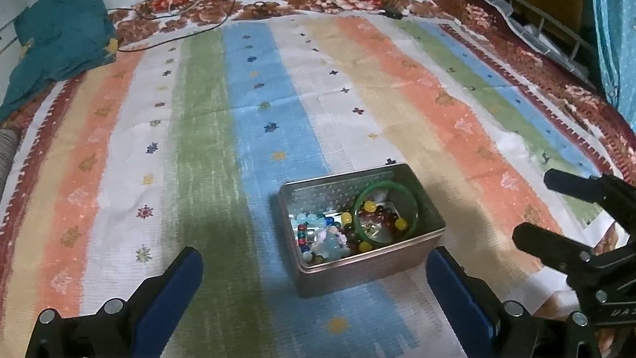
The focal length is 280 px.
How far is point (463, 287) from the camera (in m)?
0.077
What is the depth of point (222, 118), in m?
0.417
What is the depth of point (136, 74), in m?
0.499
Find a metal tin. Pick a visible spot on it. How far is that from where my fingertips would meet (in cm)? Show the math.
Where the fingertips would meet: pixel (313, 245), depth ≈ 13.1 cm
Metal tin: pixel (330, 194), depth ≈ 28.9 cm
Ahead = object depth − fingertip depth = 28.9 − 13.1 = 15.8 cm
Right of the fingertips ≈ 1.8 cm
Down from the fingertips ≈ -1.3 cm
Distance = √(ahead² + right² + down²) = √(15.8² + 1.8² + (-1.3)²) = 16.0 cm
